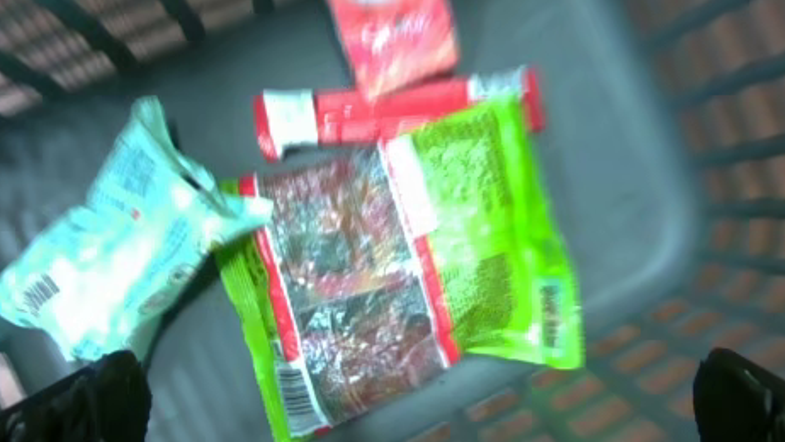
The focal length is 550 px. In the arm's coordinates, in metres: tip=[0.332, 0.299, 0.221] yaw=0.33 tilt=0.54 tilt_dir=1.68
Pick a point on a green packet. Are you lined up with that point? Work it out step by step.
Green packet: at (401, 274)
Spot straight below the gripper: (375, 279)
Gap right in the picture ≈ 0.012 m
Gap up in the picture ≈ 0.002 m
Picture right, in the arm's axes = (cos(yaw), sin(yaw)) = (cos(0.33), sin(0.33)) = (0.946, 0.324)
Picture up, in the arm's axes = (-sin(yaw), cos(yaw)) = (-0.324, 0.946)
Move = gap right × picture right + gap up × picture up = 0.012 × (0.946, 0.324) + 0.002 × (-0.324, 0.946) = (0.011, 0.006) m
Target = tip + move = (0.332, 0.299) + (0.011, 0.006) = (0.343, 0.305) m
Length of the move = √(0.011² + 0.006²) = 0.013 m
Lined up (within 0.02 m)? 0.013 < 0.02, so yes
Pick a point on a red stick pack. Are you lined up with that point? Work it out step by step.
Red stick pack: at (299, 116)
Spot straight below the gripper: (375, 279)
Gap right in the picture ≈ -0.039 m
Gap up in the picture ≈ 0.081 m
Picture right, in the arm's axes = (cos(yaw), sin(yaw)) = (cos(0.33), sin(0.33)) = (0.946, 0.324)
Picture up, in the arm's axes = (-sin(yaw), cos(yaw)) = (-0.324, 0.946)
Move = gap right × picture right + gap up × picture up = -0.039 × (0.946, 0.324) + 0.081 × (-0.324, 0.946) = (-0.063, 0.064) m
Target = tip + move = (0.332, 0.299) + (-0.063, 0.064) = (0.269, 0.363) m
Length of the move = √((-0.063)² + 0.064²) = 0.090 m
Lined up (within 0.02 m)? 0.090 ≥ 0.02, so no
